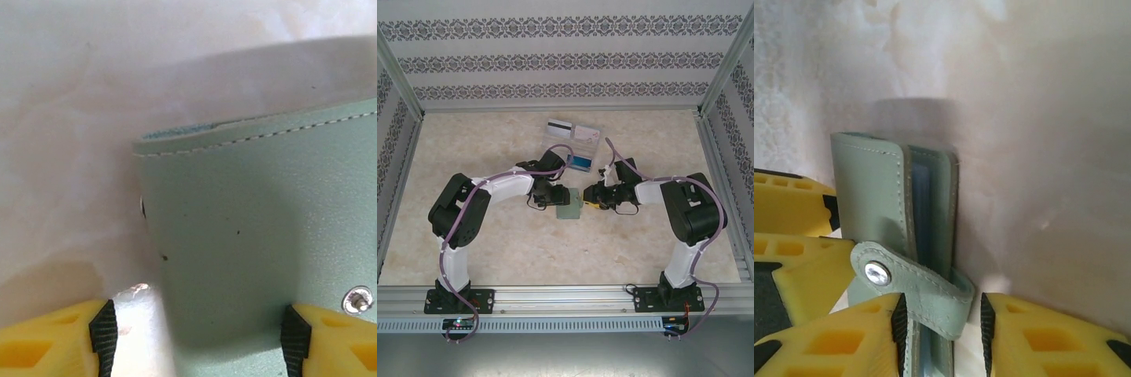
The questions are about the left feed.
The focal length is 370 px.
Tell me if the tool tip is pointed at the stud located at (359, 300) with no more than 3 cm of miss. -> no
How far away from the fingertips is the holder located at (297, 212)? Report lengths in centimeters. -> 3.7 cm
Tell me the distance from the camera to the stud located at (359, 300). Report lengths in centimeters. -> 10.0 cm
